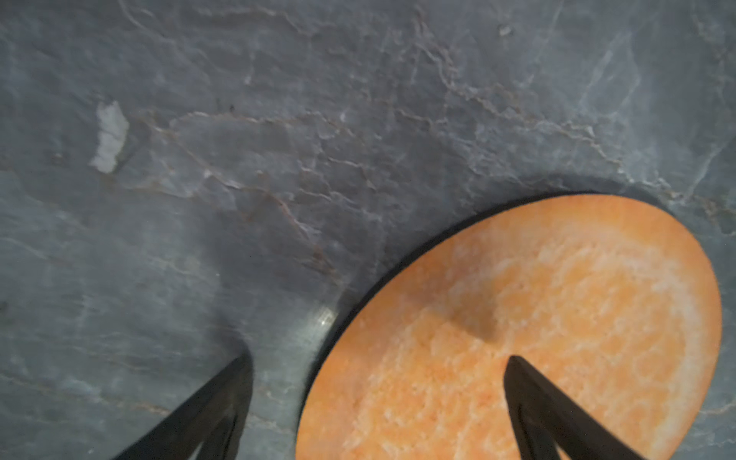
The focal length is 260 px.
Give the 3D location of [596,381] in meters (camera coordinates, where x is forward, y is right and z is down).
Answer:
(0.120, 0.106, 0.068)

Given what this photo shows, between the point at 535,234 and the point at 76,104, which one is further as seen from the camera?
the point at 535,234

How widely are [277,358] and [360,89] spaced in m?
0.098

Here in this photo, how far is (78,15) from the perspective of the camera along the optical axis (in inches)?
2.60

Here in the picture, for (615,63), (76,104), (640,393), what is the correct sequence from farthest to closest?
(640,393) → (615,63) → (76,104)

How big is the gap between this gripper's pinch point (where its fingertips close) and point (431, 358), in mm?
25

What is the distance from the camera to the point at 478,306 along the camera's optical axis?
0.098 m

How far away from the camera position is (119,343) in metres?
0.092

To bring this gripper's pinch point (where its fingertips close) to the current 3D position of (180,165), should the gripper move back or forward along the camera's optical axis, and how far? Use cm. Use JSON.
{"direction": "back", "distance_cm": 1.8}

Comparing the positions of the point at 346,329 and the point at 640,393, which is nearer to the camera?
the point at 346,329

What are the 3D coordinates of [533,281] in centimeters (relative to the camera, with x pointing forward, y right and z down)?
(9.9, 6.3, 2.0)

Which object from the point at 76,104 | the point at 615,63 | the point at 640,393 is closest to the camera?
the point at 76,104

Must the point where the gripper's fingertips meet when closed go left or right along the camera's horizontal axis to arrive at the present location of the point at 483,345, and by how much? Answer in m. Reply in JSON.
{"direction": "right", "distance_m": 0.046}

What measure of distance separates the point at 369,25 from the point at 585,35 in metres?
0.075

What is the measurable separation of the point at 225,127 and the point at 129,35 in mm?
29

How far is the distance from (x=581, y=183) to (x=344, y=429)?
0.437 ft

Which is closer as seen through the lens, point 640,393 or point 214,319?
point 214,319

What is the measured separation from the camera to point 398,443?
11.1 centimetres

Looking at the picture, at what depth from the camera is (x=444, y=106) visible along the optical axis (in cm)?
8.7

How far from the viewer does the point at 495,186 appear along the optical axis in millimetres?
98

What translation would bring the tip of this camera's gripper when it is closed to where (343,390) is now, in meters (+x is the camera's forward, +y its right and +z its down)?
(0.005, -0.010, 0.009)

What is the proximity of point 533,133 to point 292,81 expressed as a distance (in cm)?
8.5

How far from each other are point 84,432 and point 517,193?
18.9 centimetres

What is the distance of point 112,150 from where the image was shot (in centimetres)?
7.3

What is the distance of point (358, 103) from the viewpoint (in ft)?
0.263

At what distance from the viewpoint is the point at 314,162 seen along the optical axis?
84 mm

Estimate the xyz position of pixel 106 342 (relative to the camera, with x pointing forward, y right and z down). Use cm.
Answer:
(9.2, -9.4, 3.8)
